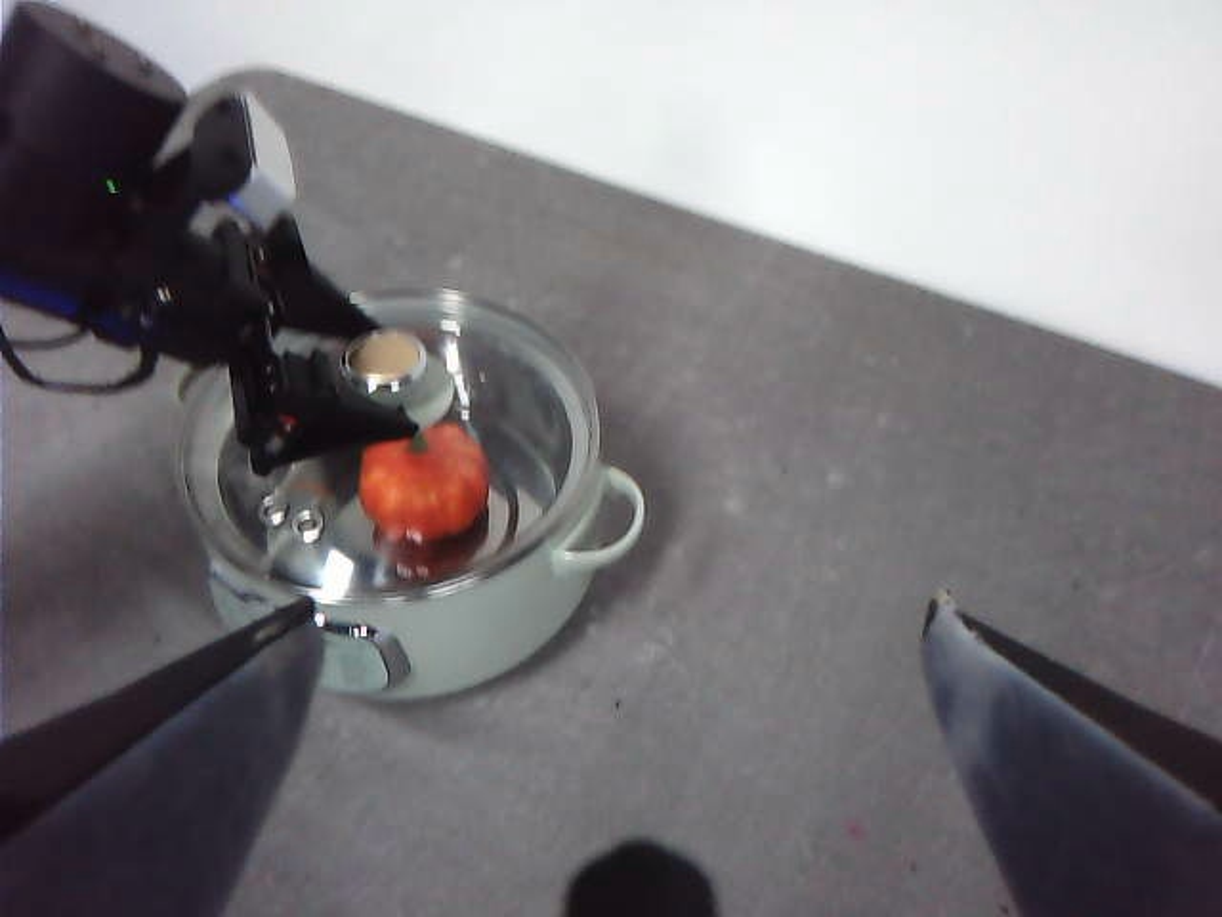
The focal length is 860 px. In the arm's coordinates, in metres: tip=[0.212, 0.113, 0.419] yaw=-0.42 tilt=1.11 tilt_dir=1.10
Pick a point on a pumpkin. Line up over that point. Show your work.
Pumpkin: pixel (422, 480)
Spot straight below the gripper: below the picture
Gap right in the picture ≈ -0.090 m
Gap up in the picture ≈ 0.273 m
Picture right, in the arm's axes = (cos(yaw), sin(yaw)) = (cos(-0.42), sin(-0.42)) = (0.913, -0.408)
Picture up, in the arm's axes = (-sin(yaw), cos(yaw)) = (0.408, 0.913)
Move = gap right × picture right + gap up × picture up = -0.090 × (0.913, -0.408) + 0.273 × (0.408, 0.913) = (0.029, 0.286) m
New position = tip + move = (0.212, 0.113) + (0.029, 0.286) = (0.241, 0.399) m
Distance to move = √(0.029² + 0.286²) = 0.287 m
Already lined up (within 0.02 m)? 0.287 ≥ 0.02, so no
